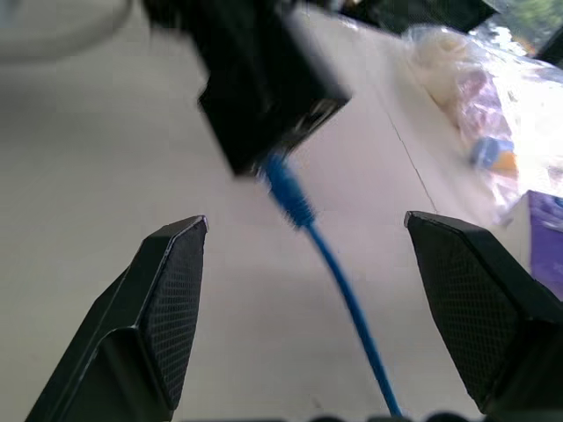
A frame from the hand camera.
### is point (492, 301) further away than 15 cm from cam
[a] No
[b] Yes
a

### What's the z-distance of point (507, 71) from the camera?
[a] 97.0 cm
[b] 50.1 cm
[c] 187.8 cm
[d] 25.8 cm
b

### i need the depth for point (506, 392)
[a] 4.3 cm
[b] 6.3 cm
b

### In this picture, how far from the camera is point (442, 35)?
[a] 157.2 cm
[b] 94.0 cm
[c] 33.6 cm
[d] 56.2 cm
d

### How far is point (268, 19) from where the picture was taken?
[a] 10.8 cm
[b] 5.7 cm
a

